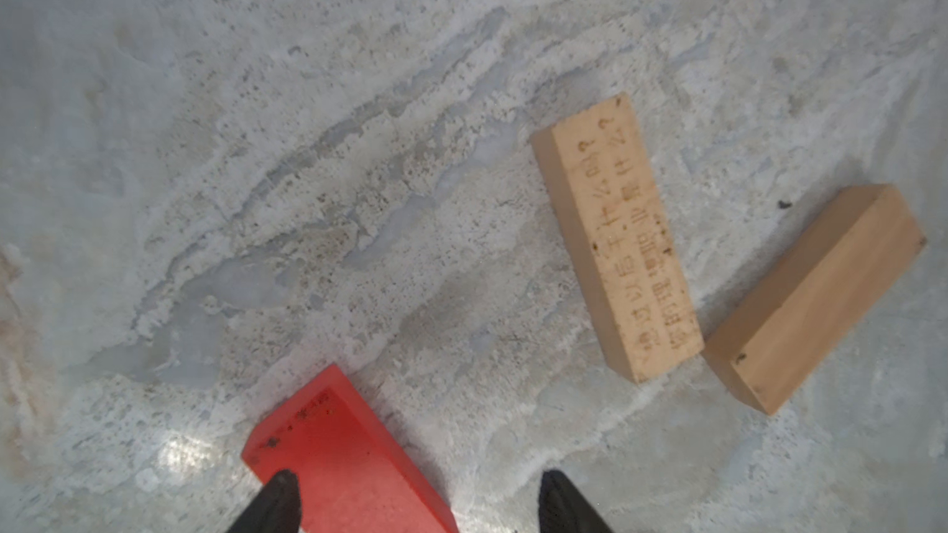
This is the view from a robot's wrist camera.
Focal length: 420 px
How much space is there between your fingertips and the small natural-wood block at pixel (593, 158) in inches?
3.5 inches
Move the end effector until it points at the red block at pixel (378, 521) — how far in each direction, sideways and vertical in inches?
0.5 inches to the left and 0.9 inches down
remaining end effector advance to the red block at pixel (378, 521) in inches?
0.3 inches
